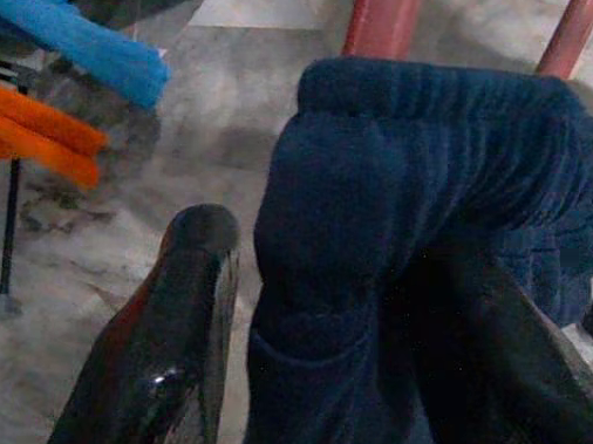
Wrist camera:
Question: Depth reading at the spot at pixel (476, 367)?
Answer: about 2.5 in

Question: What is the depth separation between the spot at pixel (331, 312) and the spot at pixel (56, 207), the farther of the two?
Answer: about 39.6 in

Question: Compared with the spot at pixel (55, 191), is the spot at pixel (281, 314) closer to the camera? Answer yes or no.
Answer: yes

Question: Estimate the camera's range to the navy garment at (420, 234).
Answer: about 3.0 in

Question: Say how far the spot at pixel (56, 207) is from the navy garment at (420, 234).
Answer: about 45.5 in

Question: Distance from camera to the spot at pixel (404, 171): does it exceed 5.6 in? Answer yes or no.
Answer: no

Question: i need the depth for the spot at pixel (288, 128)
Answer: about 2.8 in

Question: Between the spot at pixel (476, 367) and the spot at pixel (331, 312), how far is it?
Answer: about 0.8 in

